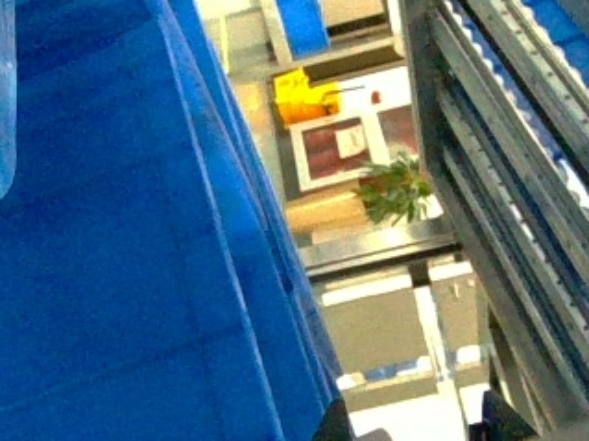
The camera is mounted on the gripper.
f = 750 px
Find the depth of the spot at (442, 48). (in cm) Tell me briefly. Maybe 114.1 centimetres.
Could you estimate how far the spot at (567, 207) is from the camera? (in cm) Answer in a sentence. I'd estimate 84.4 centimetres.
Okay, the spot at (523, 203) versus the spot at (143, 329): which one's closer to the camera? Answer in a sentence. Pretty sure it's the spot at (143, 329).
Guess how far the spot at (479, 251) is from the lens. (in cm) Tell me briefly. Close to 121.5 centimetres.
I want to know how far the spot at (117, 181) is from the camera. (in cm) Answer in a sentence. The spot at (117, 181) sits about 47.7 centimetres away.
